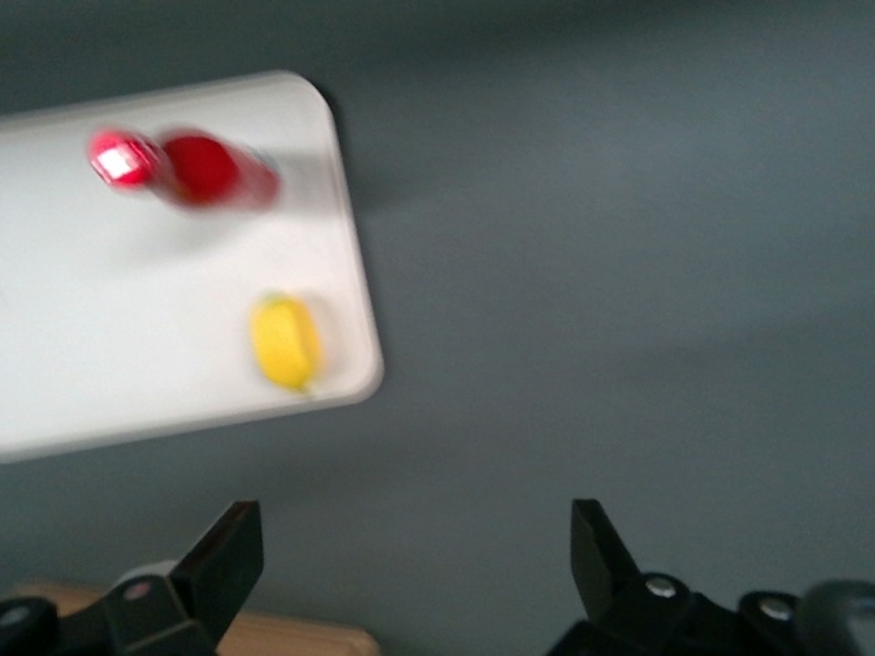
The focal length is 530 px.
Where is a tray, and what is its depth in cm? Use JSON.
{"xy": [82, 369], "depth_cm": 45.6}
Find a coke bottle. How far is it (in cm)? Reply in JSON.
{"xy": [192, 171], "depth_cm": 30.2}
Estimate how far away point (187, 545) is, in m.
0.494
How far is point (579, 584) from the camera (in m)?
0.127
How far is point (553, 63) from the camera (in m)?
0.421
